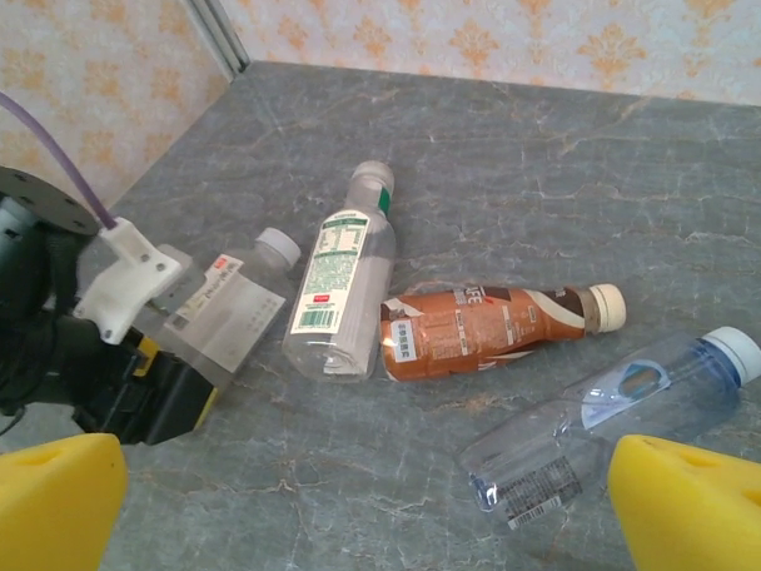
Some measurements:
The gripper needs to line up with the bottle located at [331, 341]; what side-to-side move does that take?

2.4 cm to the left

The gripper needs to line up with the tan cap located at [608, 299]; what side-to-side move does that take?

16.1 cm to the right

remaining end effector advance to the tan cap located at [608, 299]?

21.5 cm

What forward advance puts the fingertips level with the bottle located at [331, 341]?

21.1 cm

